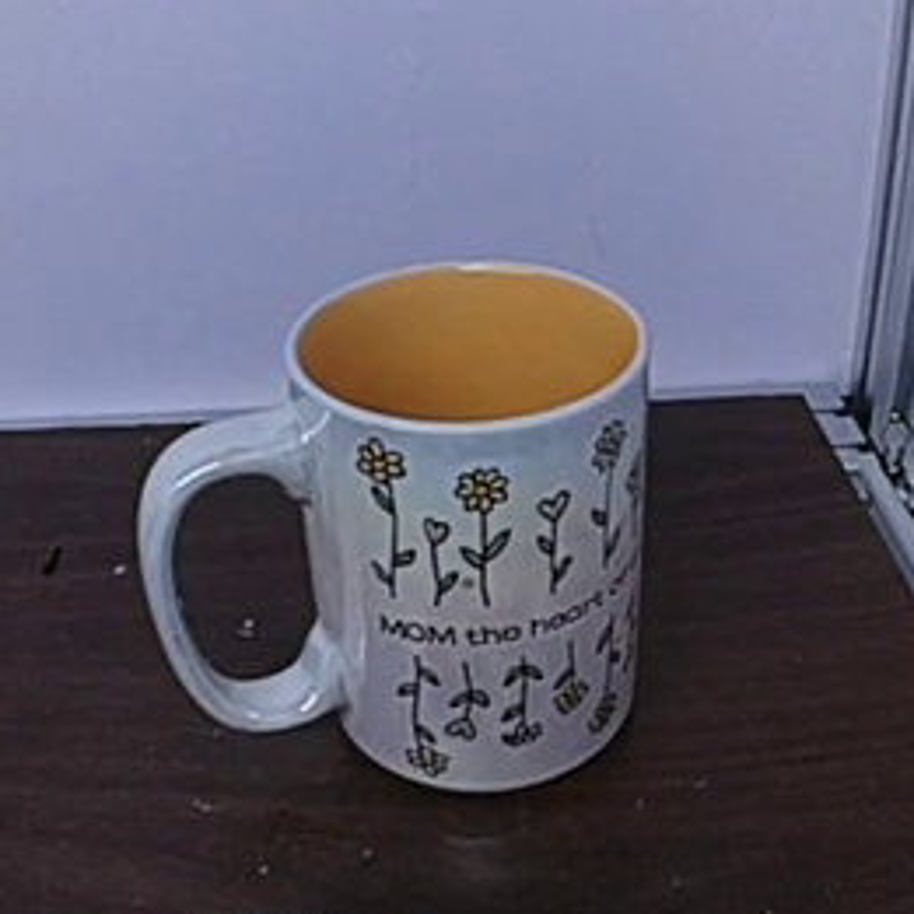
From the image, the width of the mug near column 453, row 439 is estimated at 11.8 centimetres.
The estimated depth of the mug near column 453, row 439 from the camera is 24.5 centimetres.
